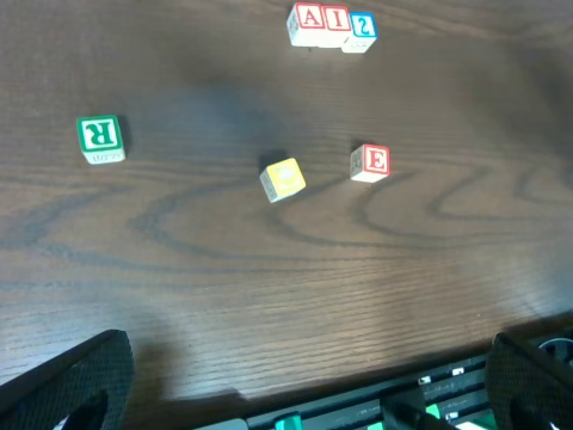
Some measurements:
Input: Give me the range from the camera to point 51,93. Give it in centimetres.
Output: 34.1 centimetres
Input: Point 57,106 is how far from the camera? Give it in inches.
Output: 13.4 inches
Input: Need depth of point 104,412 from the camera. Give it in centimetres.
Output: 8.7 centimetres
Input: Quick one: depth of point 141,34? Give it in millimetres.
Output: 373 millimetres
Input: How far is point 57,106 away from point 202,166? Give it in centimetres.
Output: 13.0 centimetres
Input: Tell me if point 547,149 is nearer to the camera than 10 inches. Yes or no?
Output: no
